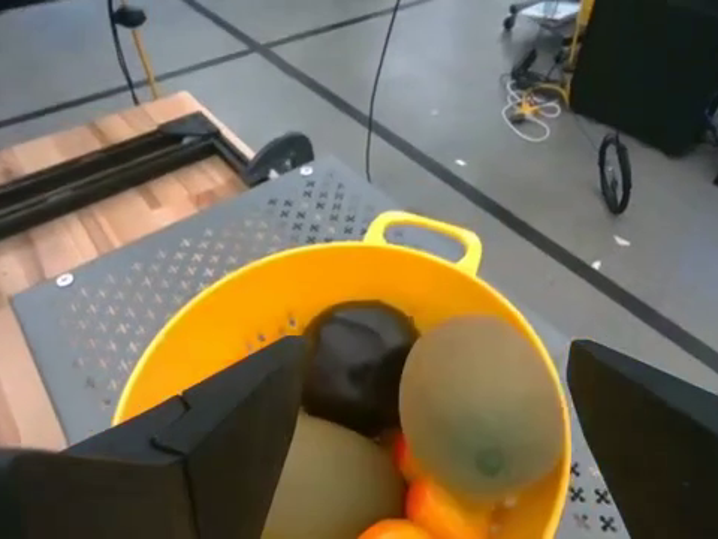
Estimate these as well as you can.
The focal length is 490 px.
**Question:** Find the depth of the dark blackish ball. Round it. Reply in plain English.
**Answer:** The camera is separated from the dark blackish ball by 19 centimetres.

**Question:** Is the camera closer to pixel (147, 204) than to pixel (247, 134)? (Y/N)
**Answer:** Y

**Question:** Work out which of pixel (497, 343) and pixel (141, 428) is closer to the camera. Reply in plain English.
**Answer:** Between pixel (141, 428) and pixel (497, 343), the nearer to the camera turns out to be pixel (141, 428).

